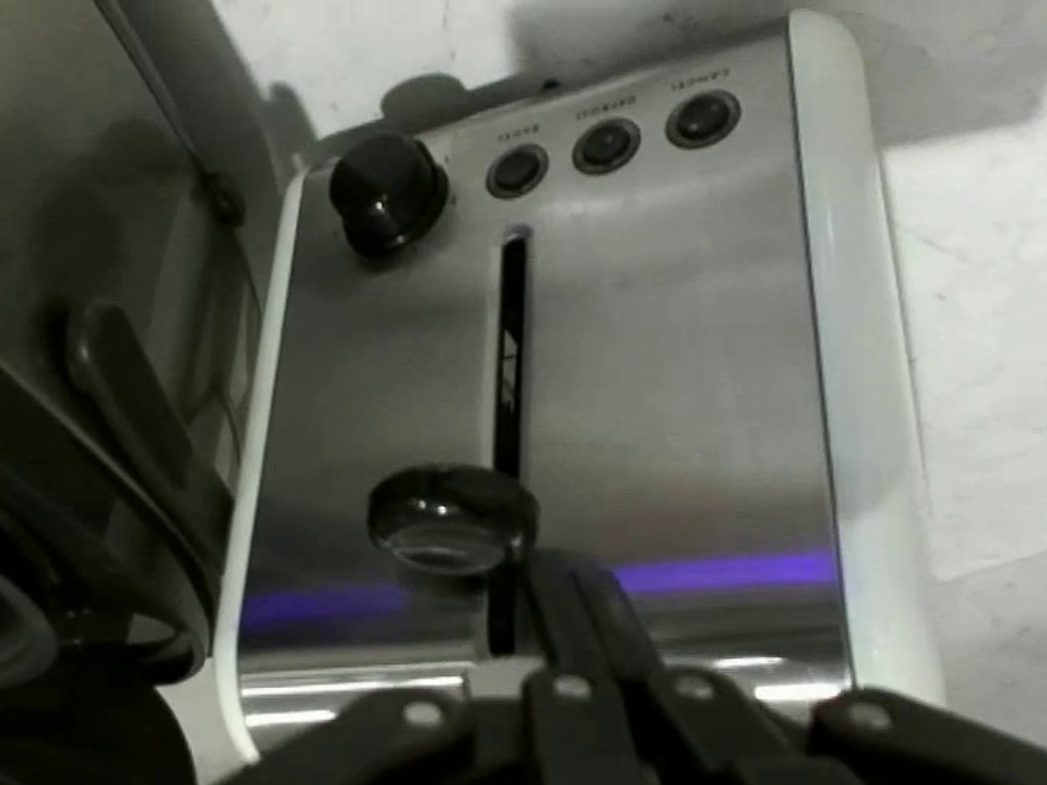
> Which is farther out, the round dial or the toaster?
the round dial
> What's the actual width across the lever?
3.2 centimeters
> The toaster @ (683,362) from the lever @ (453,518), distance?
6.4 centimeters
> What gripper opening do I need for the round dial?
2.7 centimeters
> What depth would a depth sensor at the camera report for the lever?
19.6 centimeters
